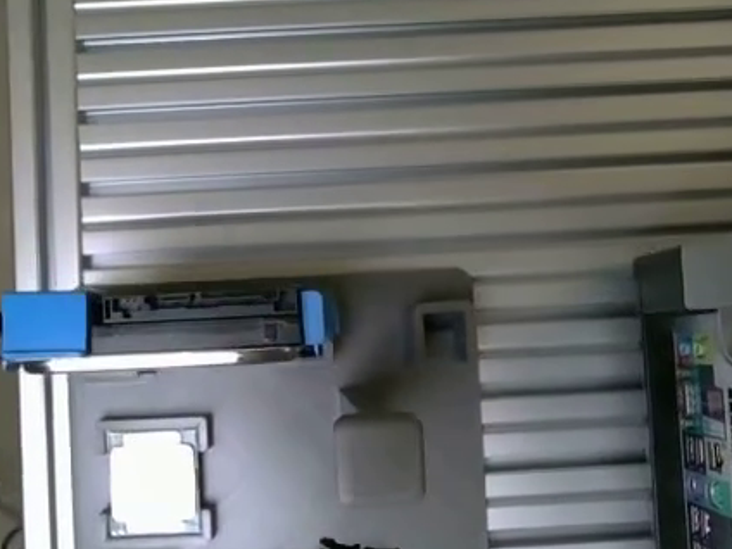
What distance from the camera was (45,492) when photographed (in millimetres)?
341

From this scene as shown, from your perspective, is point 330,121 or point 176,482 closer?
point 176,482

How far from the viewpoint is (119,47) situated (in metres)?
0.374

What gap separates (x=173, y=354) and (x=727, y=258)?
0.229m

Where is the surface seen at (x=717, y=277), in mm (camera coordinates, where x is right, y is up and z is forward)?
(148, -2, 301)

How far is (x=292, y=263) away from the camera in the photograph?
36.8 centimetres

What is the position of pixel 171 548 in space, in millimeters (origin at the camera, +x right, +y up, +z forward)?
(-102, -143, 339)

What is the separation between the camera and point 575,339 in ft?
1.239

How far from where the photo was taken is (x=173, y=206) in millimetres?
365

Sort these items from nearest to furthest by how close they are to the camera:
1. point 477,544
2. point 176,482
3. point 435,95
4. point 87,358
1. point 87,358
2. point 176,482
3. point 477,544
4. point 435,95

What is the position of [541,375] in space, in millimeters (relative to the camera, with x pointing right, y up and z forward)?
(94, -55, 374)

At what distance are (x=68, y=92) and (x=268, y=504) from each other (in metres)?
0.249

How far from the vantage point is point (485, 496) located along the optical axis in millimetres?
364

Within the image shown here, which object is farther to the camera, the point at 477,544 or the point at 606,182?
the point at 606,182

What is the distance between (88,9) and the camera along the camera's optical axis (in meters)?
0.373

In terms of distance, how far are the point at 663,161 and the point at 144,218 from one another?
28.7 centimetres

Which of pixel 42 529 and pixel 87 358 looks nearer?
pixel 87 358

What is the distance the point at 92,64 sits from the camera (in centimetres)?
36.9

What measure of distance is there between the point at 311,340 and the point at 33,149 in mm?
247

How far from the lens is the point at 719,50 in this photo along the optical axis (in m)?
0.403

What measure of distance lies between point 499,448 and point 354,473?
16.9 centimetres

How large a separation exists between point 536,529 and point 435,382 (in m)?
0.096

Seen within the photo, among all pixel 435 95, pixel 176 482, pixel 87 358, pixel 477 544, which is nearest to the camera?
pixel 87 358
